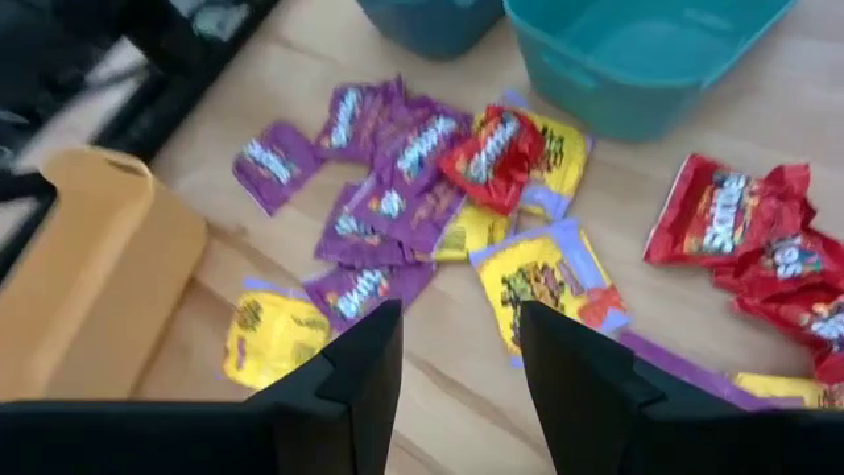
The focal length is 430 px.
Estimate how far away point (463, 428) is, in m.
0.268
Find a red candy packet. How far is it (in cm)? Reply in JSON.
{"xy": [731, 210], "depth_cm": 25.0}
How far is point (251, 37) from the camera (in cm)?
46.7
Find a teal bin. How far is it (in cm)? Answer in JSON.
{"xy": [625, 57], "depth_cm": 32.7}
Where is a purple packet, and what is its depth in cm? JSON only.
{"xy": [277, 162], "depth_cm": 37.9}
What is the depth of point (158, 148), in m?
0.437
